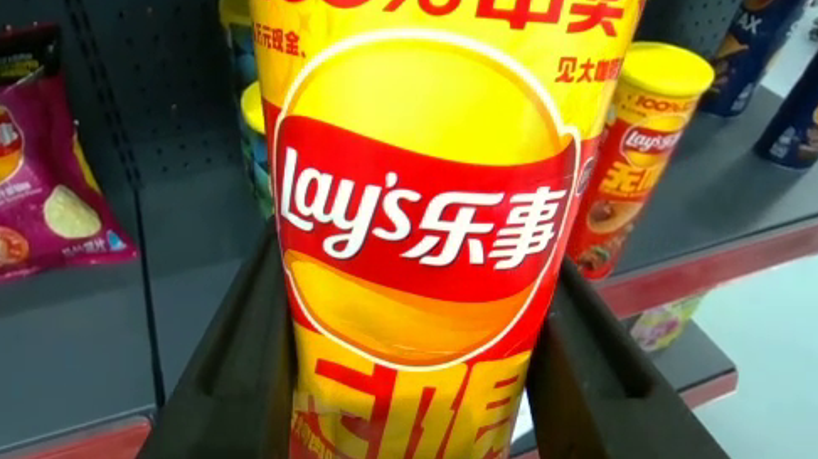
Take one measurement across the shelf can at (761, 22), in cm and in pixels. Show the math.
True span ~ 6.3 cm
Endpoints: (738, 11), (787, 36)
Span in the image = sqrt((787 - 738)**2 + (36 - 11)**2) = 55 px
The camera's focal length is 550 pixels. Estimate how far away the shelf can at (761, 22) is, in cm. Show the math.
Distance from the camera = focal length * true span / span in the image = 550 * 6.3 / 55 = 63.0 cm
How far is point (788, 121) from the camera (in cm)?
64.7
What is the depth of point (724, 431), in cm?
143.5
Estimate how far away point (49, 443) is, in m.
0.389
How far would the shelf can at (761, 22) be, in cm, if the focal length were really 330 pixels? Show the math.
Distance from the camera = focal length * true span / span in the image = 330 * 6.3 / 55 = 37.8 cm
